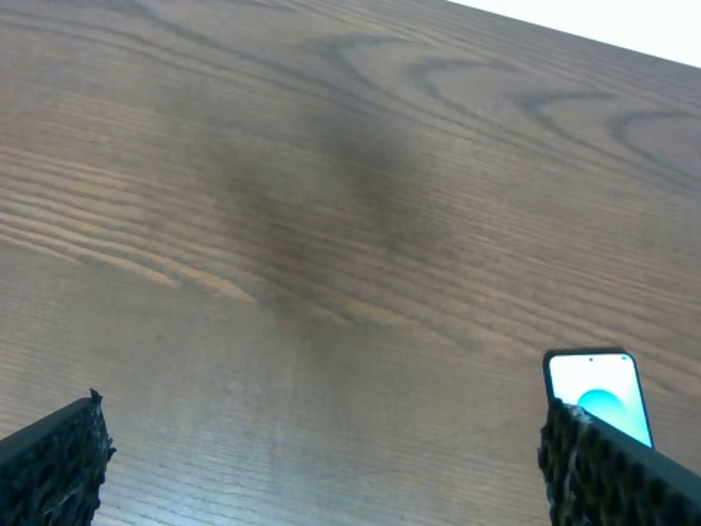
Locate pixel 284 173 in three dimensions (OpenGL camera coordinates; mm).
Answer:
(-57, 76, -400)

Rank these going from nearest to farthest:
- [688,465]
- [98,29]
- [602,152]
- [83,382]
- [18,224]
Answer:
1. [83,382]
2. [18,224]
3. [688,465]
4. [98,29]
5. [602,152]

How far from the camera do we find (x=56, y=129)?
0.38 meters

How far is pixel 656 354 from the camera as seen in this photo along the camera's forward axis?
0.40m

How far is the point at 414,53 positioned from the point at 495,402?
0.33m

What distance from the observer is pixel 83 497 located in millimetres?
90

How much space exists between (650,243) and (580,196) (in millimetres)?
75

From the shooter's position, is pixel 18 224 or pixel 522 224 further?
pixel 522 224

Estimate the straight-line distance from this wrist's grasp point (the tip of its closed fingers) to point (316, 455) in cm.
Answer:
26.2

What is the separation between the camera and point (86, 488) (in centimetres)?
9.1

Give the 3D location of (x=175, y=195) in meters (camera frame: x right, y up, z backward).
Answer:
(-0.142, 0.055, -0.379)

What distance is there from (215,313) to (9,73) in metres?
0.28

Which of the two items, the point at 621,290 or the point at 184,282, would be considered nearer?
the point at 184,282

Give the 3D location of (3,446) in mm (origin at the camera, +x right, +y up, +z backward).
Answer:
(-53, -28, -70)

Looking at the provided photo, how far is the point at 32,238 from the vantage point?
0.35m

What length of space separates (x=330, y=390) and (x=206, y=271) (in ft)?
0.43

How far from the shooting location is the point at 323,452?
0.34 metres

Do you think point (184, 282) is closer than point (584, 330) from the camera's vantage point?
Yes

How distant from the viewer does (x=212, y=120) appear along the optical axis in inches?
15.95

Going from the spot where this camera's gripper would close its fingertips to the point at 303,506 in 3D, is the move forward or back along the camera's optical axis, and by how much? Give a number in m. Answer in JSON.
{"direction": "forward", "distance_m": 0.229}

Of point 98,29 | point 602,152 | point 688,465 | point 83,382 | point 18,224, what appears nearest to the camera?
point 83,382

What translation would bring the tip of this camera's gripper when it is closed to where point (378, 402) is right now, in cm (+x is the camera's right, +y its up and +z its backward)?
(2.5, -7.0, -25.9)

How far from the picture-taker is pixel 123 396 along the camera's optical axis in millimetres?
327

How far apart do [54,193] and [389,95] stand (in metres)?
0.30

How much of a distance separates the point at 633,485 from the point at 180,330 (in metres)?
0.32

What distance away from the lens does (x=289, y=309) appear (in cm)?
36.5

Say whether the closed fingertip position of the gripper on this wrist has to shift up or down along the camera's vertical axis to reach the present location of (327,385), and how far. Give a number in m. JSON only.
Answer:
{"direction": "down", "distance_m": 0.057}
